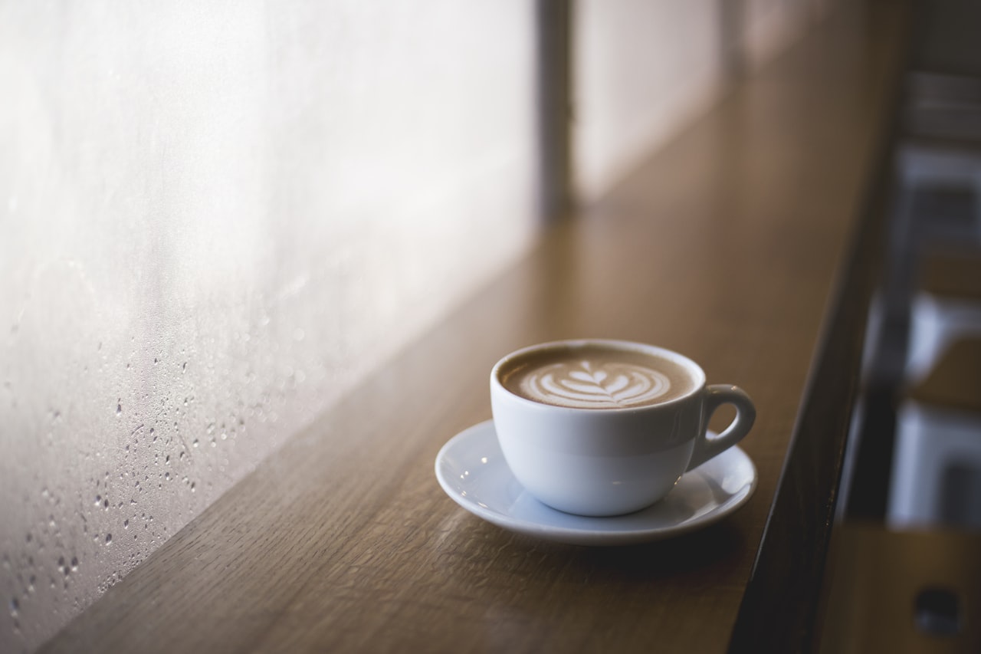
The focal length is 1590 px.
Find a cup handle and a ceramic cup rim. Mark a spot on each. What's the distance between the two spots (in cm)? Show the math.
Cup handle: at (730, 431), depth ≈ 74.6 cm
Ceramic cup rim: at (608, 343), depth ≈ 78.8 cm
Offset across the image ≈ 6.7 cm
Depth offset = 78.8 - 74.6 = 4.2 cm
Straight-line distance = √(offset across the image² + depth offset²) = √(6.7² + 4.2²) = 7.9 cm
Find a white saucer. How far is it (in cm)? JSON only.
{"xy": [533, 517], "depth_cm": 72.2}
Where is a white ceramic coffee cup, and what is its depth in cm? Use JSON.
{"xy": [610, 437], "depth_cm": 69.5}
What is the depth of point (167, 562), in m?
0.731
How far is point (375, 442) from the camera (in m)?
0.863
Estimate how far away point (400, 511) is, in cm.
77.8
